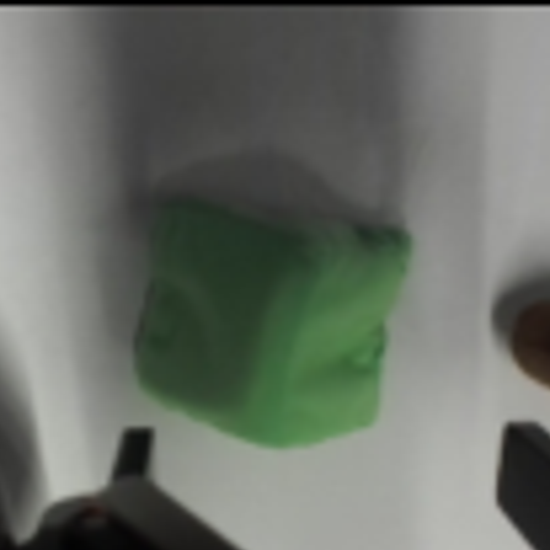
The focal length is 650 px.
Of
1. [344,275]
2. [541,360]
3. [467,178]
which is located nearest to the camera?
[344,275]

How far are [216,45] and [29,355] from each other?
13.7cm

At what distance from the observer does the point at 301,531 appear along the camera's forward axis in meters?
0.27

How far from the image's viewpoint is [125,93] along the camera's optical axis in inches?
9.39

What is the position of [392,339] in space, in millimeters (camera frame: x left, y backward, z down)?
(-47, -267, 26)

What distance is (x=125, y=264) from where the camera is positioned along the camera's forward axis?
24.7cm

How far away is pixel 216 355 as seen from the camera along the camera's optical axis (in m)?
0.22

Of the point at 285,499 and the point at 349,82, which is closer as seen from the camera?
the point at 349,82

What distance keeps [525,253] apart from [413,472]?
0.10 m

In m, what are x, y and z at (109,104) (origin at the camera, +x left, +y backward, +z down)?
(0.061, -0.238, -0.062)

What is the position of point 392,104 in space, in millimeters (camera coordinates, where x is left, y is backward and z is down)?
(-42, -253, -62)

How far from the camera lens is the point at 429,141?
0.844ft

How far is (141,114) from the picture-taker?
240 mm

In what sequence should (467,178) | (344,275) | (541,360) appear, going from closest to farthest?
(344,275)
(541,360)
(467,178)

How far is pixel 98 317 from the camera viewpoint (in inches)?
9.80

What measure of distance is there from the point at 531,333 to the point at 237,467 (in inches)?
4.91

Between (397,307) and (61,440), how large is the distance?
0.484 ft

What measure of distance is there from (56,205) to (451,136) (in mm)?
150

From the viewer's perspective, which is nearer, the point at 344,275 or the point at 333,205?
the point at 344,275

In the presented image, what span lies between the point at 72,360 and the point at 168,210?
74mm

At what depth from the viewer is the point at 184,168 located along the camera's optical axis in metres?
0.24

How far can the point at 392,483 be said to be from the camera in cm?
27.6
